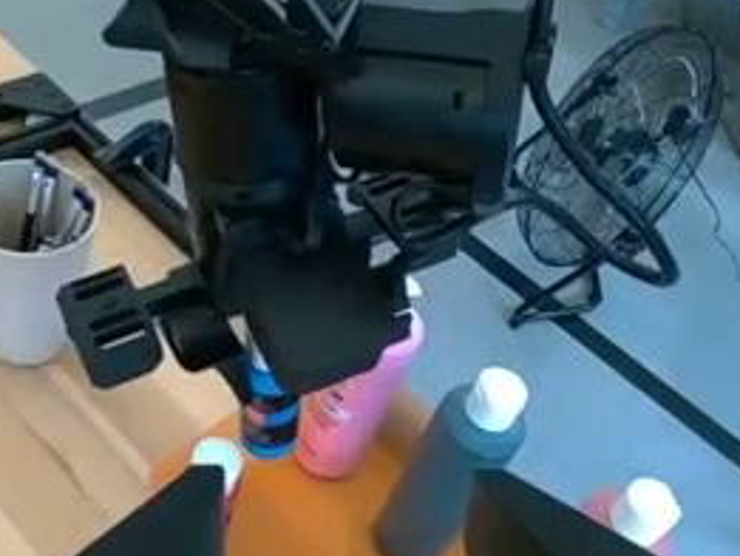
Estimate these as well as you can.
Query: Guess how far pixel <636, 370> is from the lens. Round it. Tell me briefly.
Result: About 208cm.
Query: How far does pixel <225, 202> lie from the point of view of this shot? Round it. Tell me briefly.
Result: Somewhere near 36cm.
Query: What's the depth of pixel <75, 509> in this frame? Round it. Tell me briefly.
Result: 54cm or so.
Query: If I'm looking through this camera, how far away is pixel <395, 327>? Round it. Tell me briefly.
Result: Looks like 37cm.
